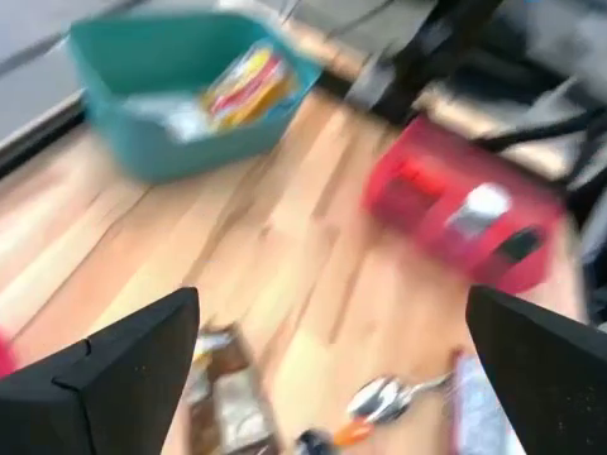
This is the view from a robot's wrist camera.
<question>Camera-to-pixel [223, 90] range? Tell me briefly.</question>
<answer>Roughly 56.1 cm.</answer>
<question>From the camera, how far is pixel [132, 215]? Answer in a sentence.</question>
<answer>It's roughly 46.2 cm from the lens.</answer>
<question>Using depth, how far is pixel [49, 303] from pixel [132, 215]? Tell me briefly.</question>
<answer>12.8 cm or so.</answer>
<question>Estimate the camera's range to pixel [411, 151]. Tell me briefly.</question>
<answer>67.0 cm, roughly.</answer>
<question>What's the z-distance of pixel [170, 133] from the camera? Tell me briefly.</question>
<answer>Roughly 42.2 cm from the viewpoint.</answer>
